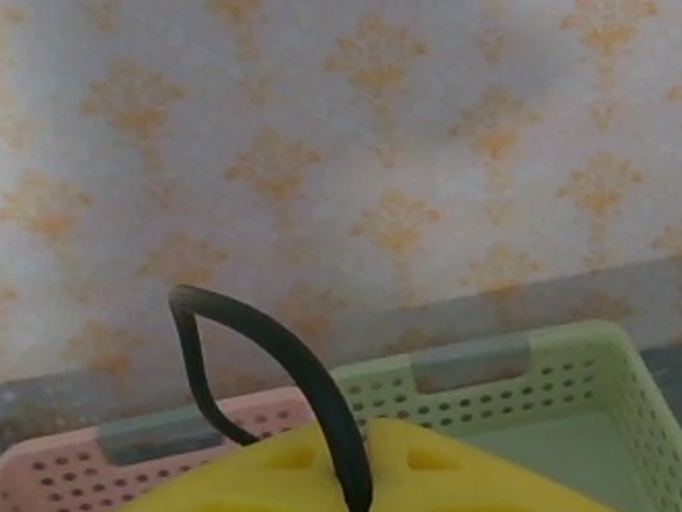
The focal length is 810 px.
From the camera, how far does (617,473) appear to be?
1.808 feet

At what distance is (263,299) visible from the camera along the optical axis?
56.8 centimetres

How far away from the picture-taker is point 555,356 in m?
0.552

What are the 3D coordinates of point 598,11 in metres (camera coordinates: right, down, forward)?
(0.153, -0.144, 0.456)

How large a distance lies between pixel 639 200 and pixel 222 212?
0.936 feet

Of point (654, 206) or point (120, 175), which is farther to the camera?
point (654, 206)

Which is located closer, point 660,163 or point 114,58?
point 114,58

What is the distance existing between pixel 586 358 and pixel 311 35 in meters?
0.288

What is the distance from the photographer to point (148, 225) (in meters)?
0.520

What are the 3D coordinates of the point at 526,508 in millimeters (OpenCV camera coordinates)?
(16, 22, 73)

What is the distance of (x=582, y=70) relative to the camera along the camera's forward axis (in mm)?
481

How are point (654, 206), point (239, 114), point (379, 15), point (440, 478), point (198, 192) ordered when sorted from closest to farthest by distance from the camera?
point (440, 478)
point (379, 15)
point (239, 114)
point (198, 192)
point (654, 206)

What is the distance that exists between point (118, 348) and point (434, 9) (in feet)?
1.059

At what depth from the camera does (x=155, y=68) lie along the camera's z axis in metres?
0.452

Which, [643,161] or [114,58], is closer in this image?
[114,58]

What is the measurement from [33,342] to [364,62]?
30.3 centimetres

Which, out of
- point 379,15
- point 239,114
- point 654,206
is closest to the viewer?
point 379,15

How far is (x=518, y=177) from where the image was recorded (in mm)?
528

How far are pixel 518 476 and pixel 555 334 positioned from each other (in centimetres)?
48.6

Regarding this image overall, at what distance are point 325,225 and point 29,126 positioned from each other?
7.55 inches

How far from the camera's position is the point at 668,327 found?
0.633m

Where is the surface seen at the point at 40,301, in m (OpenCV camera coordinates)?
(-0.200, 0.029, 0.547)

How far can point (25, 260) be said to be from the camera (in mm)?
526
